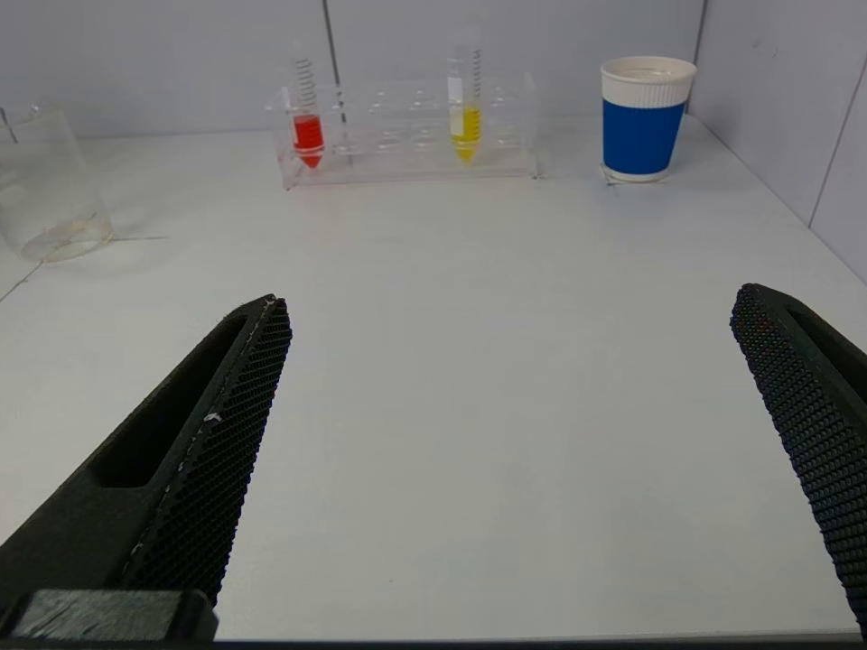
Not the length, the width: how wide is the blue-and-white cup @ (x=647, y=82) (cm)? Tell me briefly. Around 6.4 cm across.
depth of the blue-and-white cup @ (x=647, y=82)
Report lengths in cm. Tell me briefly. Estimated at 46.3 cm.
In the real world, how long is the blue-and-white cup @ (x=647, y=82) (cm)? Tell me briefly. Probably 11.0 cm.
